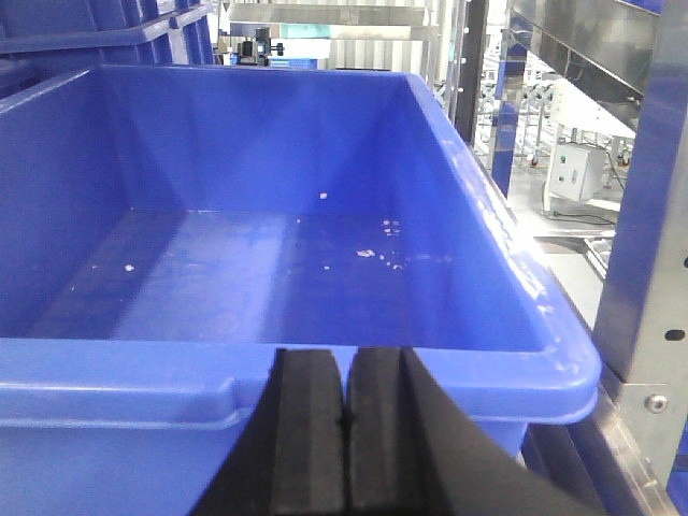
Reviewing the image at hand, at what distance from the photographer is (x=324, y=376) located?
10.1cm

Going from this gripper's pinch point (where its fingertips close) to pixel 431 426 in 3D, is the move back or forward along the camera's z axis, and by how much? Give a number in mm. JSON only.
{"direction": "back", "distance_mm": 36}

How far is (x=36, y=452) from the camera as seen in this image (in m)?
0.175

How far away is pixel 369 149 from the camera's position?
601mm

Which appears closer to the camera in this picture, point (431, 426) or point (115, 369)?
point (431, 426)

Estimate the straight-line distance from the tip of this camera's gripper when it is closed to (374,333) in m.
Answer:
0.328

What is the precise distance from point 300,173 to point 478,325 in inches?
15.34

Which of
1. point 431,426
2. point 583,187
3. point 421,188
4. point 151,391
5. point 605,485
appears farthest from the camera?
point 583,187

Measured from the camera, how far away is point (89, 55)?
57.6 cm

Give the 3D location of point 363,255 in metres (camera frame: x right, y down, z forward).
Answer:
(0.020, 0.016, 0.554)

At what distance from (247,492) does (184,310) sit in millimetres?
411

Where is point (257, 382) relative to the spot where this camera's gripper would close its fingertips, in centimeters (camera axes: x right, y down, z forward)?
(-2.5, 1.2, 3.6)

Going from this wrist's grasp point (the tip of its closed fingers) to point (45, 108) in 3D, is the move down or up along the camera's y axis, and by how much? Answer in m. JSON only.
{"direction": "up", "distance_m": 0.143}

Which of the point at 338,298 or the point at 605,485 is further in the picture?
the point at 338,298

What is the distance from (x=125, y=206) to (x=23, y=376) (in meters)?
0.495

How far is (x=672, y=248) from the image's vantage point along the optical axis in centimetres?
31.6

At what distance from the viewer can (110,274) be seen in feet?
1.665

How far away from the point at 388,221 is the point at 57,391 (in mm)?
487

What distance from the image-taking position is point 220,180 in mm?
618

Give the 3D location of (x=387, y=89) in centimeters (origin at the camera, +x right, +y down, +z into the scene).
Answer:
(4.6, -16.1, 57.3)

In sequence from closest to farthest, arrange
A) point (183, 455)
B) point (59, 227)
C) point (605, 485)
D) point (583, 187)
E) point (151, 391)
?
1. point (151, 391)
2. point (183, 455)
3. point (605, 485)
4. point (59, 227)
5. point (583, 187)

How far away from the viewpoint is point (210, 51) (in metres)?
0.852

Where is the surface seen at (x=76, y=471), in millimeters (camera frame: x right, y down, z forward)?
(-89, 77, 179)

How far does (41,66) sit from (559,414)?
61.6 centimetres

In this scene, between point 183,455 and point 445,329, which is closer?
point 183,455

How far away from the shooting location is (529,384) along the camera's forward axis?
157mm

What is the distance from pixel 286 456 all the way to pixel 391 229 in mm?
527
